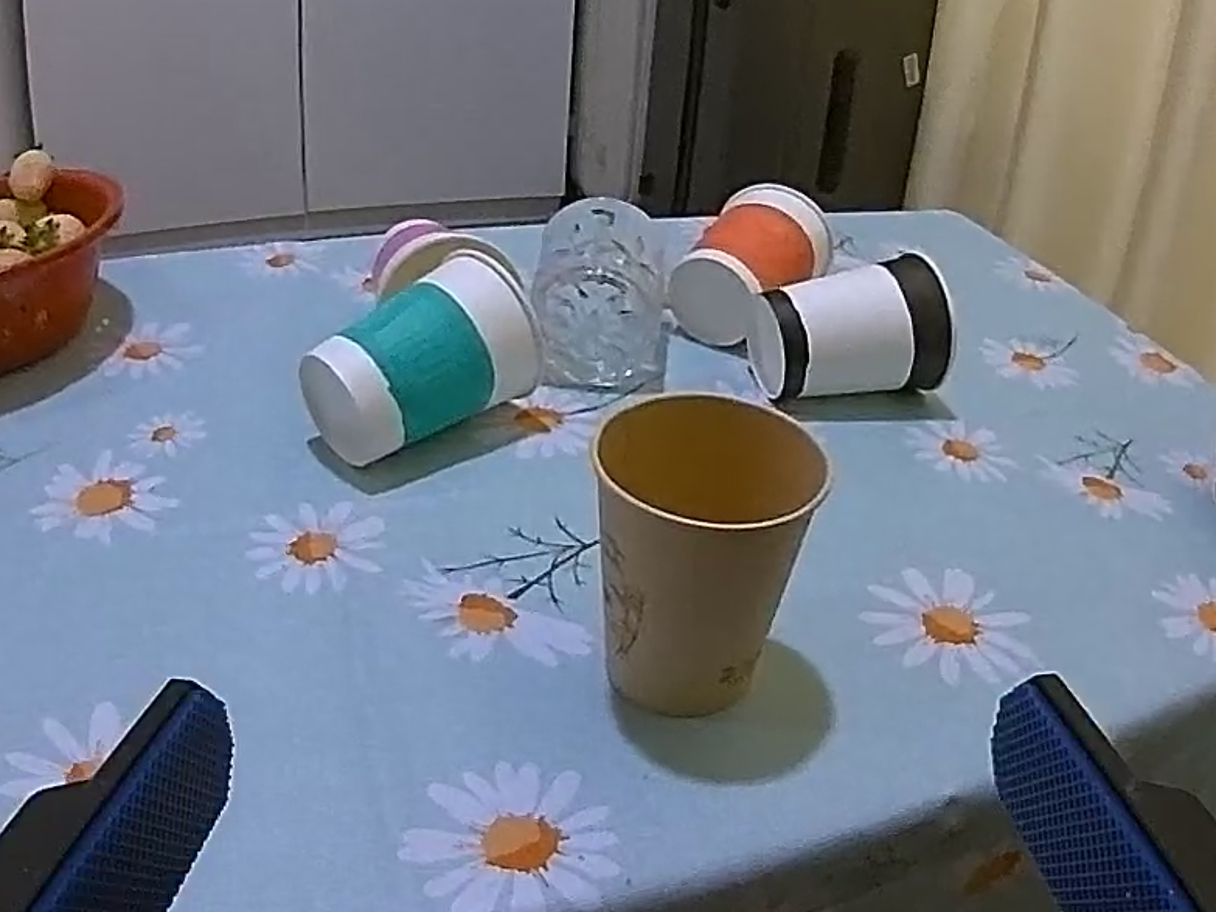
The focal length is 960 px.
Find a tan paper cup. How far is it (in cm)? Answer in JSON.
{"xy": [705, 546], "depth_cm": 25.5}
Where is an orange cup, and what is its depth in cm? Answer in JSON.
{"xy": [749, 258], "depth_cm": 50.8}
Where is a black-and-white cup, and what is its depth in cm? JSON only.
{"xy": [856, 323], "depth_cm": 45.5}
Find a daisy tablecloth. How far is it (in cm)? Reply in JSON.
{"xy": [241, 625], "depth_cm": 31.8}
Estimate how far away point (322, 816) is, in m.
0.254
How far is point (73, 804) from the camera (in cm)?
7.7
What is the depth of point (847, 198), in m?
1.437
